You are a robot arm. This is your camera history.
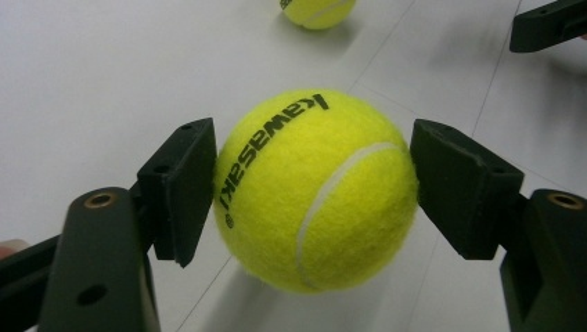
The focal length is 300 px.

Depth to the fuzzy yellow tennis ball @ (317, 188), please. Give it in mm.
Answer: Roughly 66 mm from the viewpoint.
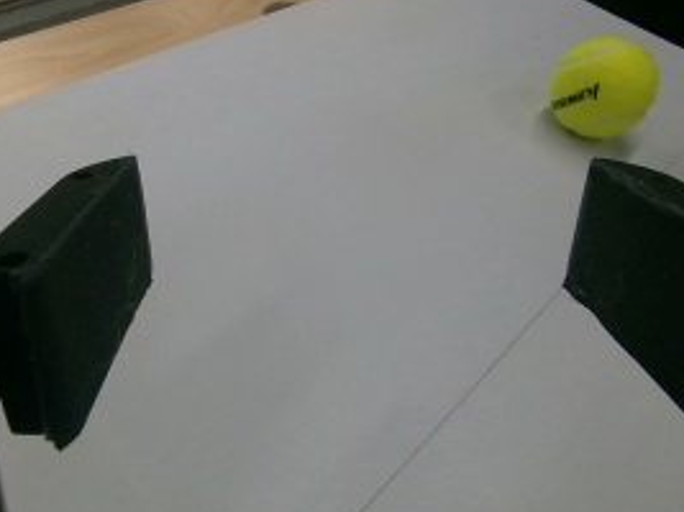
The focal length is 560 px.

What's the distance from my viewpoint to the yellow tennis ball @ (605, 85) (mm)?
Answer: It's about 351 mm away.
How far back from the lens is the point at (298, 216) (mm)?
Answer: 302 mm or so.
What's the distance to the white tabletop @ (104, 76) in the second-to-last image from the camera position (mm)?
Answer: Somewhere near 203 mm.
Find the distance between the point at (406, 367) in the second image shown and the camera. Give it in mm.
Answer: Approximately 254 mm.
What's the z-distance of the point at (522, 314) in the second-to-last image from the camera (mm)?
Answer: Depth: 63 mm.
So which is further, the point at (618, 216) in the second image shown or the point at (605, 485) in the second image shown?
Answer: My answer is the point at (605, 485) in the second image shown.
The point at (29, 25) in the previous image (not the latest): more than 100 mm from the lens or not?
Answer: yes
